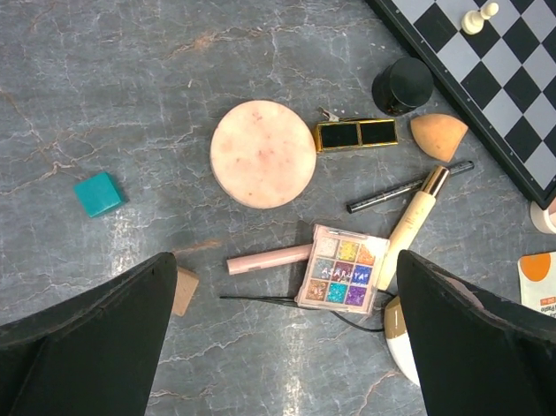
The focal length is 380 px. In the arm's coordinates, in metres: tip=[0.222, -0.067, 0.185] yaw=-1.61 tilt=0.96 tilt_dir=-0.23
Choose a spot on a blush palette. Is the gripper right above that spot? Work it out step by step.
Blush palette: pixel (339, 287)
Where the gripper would land: (231, 246)
Error right in the picture ≈ 0.090 m
Error up in the picture ≈ -0.035 m
Picture right, in the arm's axes = (cos(yaw), sin(yaw)) = (cos(-1.61), sin(-1.61)) = (-0.039, -0.999)
Picture up, in the arm's axes = (-sin(yaw), cos(yaw)) = (0.999, -0.039)
Move = error right * picture right + error up * picture up = 0.090 * (-0.039, -0.999) + (-0.035) * (0.999, -0.039) = (-0.038, -0.089) m
New position = tip + move = (0.222, -0.067) + (-0.038, -0.089) = (0.184, -0.156) m
Distance to move = sqrt((-0.038)^2 + (-0.089)^2) = 0.097 m
Lined up (within 0.02 m)? 0.097 >= 0.02, so no
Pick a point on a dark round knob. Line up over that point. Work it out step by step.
Dark round knob: pixel (401, 84)
Where the gripper would land: (231, 246)
Error right in the picture ≈ 0.143 m
Error up in the picture ≈ 0.139 m
Picture right, in the arm's axes = (cos(yaw), sin(yaw)) = (cos(-1.61), sin(-1.61)) = (-0.039, -0.999)
Picture up, in the arm's axes = (-sin(yaw), cos(yaw)) = (0.999, -0.039)
Move = error right * picture right + error up * picture up = 0.143 * (-0.039, -0.999) + 0.139 * (0.999, -0.039) = (0.133, -0.148) m
New position = tip + move = (0.222, -0.067) + (0.133, -0.148) = (0.355, -0.215) m
Distance to move = sqrt(0.133^2 + (-0.148)^2) = 0.199 m
Lined up before moving (within 0.02 m)? 0.199 >= 0.02, so no
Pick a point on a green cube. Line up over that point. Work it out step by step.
Green cube: pixel (97, 192)
Where the gripper would land: (231, 246)
Error right in the picture ≈ -0.099 m
Error up in the picture ≈ 0.042 m
Picture right, in the arm's axes = (cos(yaw), sin(yaw)) = (cos(-1.61), sin(-1.61)) = (-0.039, -0.999)
Picture up, in the arm's axes = (-sin(yaw), cos(yaw)) = (0.999, -0.039)
Move = error right * picture right + error up * picture up = -0.099 * (-0.039, -0.999) + 0.042 * (0.999, -0.039) = (0.046, 0.097) m
New position = tip + move = (0.222, -0.067) + (0.046, 0.097) = (0.268, 0.030) m
Distance to move = sqrt(0.046^2 + 0.097^2) = 0.107 m
Lined up before moving (within 0.02 m)? 0.107 >= 0.02, so no
